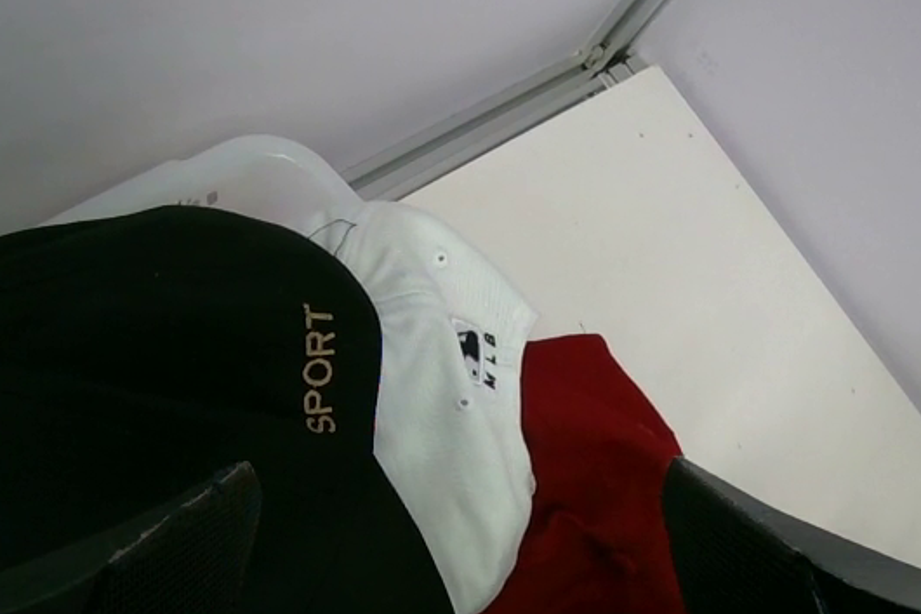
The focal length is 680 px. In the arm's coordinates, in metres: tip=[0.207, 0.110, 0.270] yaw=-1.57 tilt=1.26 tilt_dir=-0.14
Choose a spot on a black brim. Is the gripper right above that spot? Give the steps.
Black brim: pixel (165, 373)
Going straight down, the gripper lands at: (337, 544)
Gap right in the image ≈ -0.066 m
Gap up in the image ≈ 0.056 m
Image right, in the arm's axes = (cos(yaw), sin(yaw)) = (cos(-1.57), sin(-1.57)) = (0.001, -1.000)
Image up, in the arm's axes = (-sin(yaw), cos(yaw)) = (1.000, 0.001)
Move = gap right × image right + gap up × image up = -0.066 × (0.001, -1.000) + 0.056 × (1.000, 0.001) = (0.056, 0.066) m
Goal = tip + move = (0.207, 0.110) + (0.056, 0.066) = (0.263, 0.176) m
Length of the move = √(0.056² + 0.066²) = 0.087 m
Lined up (within 0.02 m)? 0.087 ≥ 0.02, so no
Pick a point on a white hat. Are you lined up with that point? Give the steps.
White hat: pixel (445, 390)
Going straight down, the gripper lands at: (337, 544)
Gap right in the image ≈ 0.038 m
Gap up in the image ≈ 0.061 m
Image right, in the arm's axes = (cos(yaw), sin(yaw)) = (cos(-1.57), sin(-1.57)) = (0.001, -1.000)
Image up, in the arm's axes = (-sin(yaw), cos(yaw)) = (1.000, 0.001)
Move = gap right × image right + gap up × image up = 0.038 × (0.001, -1.000) + 0.061 × (1.000, 0.001) = (0.061, -0.038) m
Goal = tip + move = (0.207, 0.110) + (0.061, -0.038) = (0.268, 0.072) m
Length of the move = √(0.061² + (-0.038)²) = 0.072 m
Lined up (within 0.02 m)? 0.072 ≥ 0.02, so no
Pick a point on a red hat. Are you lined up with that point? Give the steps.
Red hat: pixel (589, 512)
Going straight down, the gripper lands at: (337, 544)
Gap right in the image ≈ 0.128 m
Gap up in the image ≈ 0.024 m
Image right, in the arm's axes = (cos(yaw), sin(yaw)) = (cos(-1.57), sin(-1.57)) = (0.001, -1.000)
Image up, in the arm's axes = (-sin(yaw), cos(yaw)) = (1.000, 0.001)
Move = gap right × image right + gap up × image up = 0.128 × (0.001, -1.000) + 0.024 × (1.000, 0.001) = (0.024, -0.128) m
Goal = tip + move = (0.207, 0.110) + (0.024, -0.128) = (0.231, -0.018) m
Length of the move = √(0.024² + (-0.128)²) = 0.130 m
Lined up (within 0.02 m)? 0.130 ≥ 0.02, so no
